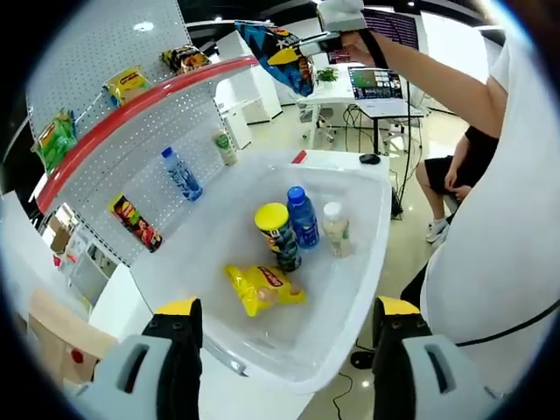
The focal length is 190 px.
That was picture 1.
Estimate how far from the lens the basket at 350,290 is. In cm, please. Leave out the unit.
41
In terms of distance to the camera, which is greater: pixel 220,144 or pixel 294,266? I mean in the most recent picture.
pixel 220,144
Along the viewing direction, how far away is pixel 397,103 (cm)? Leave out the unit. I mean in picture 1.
81
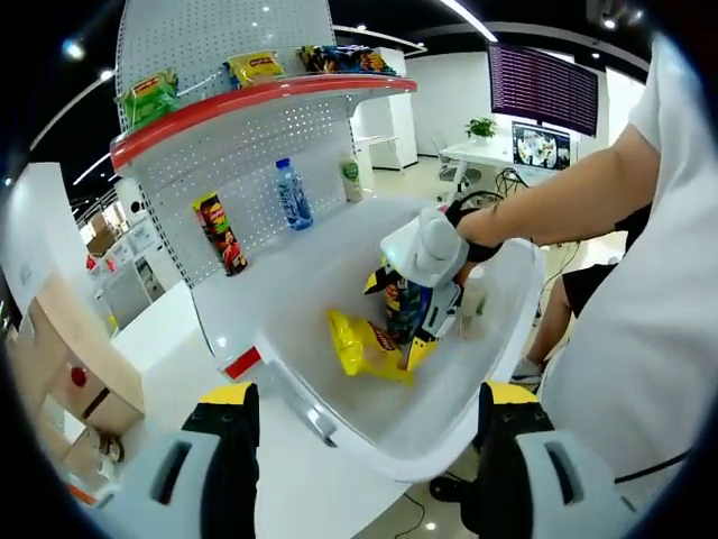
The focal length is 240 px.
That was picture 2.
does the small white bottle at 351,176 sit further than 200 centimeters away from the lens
Nope.
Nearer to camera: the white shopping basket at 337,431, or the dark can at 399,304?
white shopping basket
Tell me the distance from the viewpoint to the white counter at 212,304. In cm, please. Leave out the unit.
45
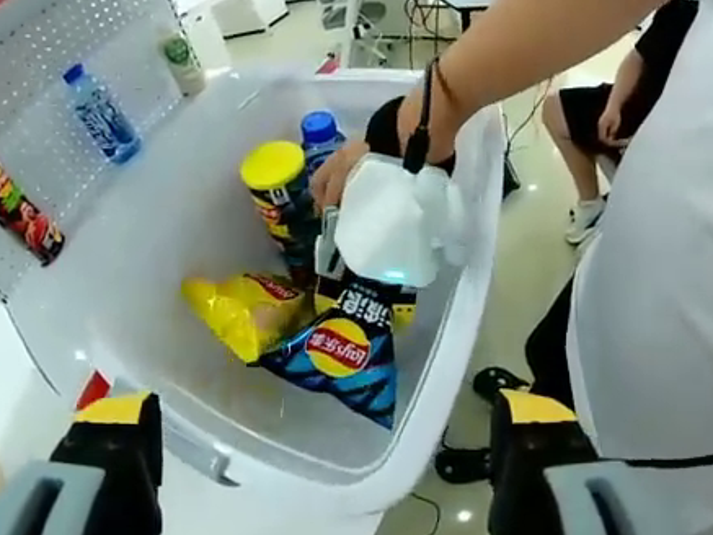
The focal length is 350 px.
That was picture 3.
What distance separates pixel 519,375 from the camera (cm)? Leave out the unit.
106
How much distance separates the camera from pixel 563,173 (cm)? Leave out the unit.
149
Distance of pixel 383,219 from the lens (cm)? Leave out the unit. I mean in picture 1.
27
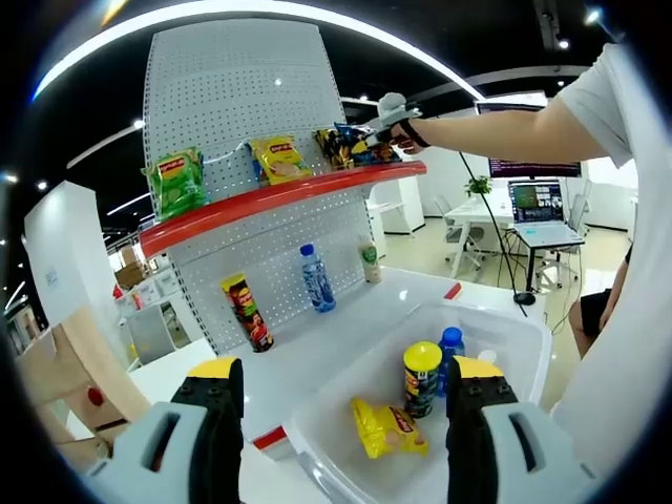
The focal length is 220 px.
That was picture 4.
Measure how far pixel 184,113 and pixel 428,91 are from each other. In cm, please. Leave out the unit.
439
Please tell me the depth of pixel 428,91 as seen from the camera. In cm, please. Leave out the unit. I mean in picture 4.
316
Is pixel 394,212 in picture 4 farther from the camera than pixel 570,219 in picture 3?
Yep.
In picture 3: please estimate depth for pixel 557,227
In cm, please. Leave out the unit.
134
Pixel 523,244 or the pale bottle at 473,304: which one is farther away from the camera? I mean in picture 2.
pale bottle at 473,304
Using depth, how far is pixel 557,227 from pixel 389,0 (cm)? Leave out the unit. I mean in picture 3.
221
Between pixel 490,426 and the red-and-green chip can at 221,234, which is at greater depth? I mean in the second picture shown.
red-and-green chip can at 221,234
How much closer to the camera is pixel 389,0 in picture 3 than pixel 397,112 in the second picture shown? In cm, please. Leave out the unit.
143
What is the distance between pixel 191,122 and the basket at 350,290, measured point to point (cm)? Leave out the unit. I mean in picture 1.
79
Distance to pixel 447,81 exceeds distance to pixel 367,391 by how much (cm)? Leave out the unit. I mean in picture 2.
290
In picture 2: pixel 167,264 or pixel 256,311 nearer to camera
pixel 256,311
